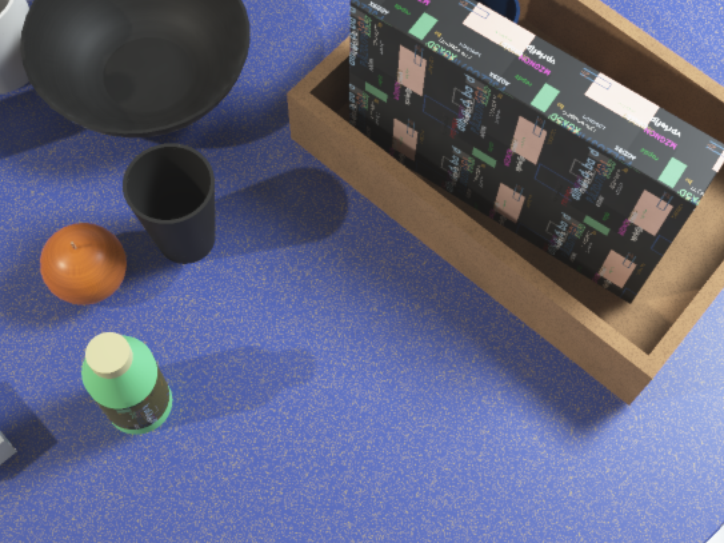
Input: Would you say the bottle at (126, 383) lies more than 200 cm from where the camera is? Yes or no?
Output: no
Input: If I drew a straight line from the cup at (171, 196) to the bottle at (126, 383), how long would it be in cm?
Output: 19.7 cm or so.
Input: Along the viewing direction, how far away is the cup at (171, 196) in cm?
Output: 91.1 cm from the camera.
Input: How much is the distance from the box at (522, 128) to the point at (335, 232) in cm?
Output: About 21.5 cm apart.
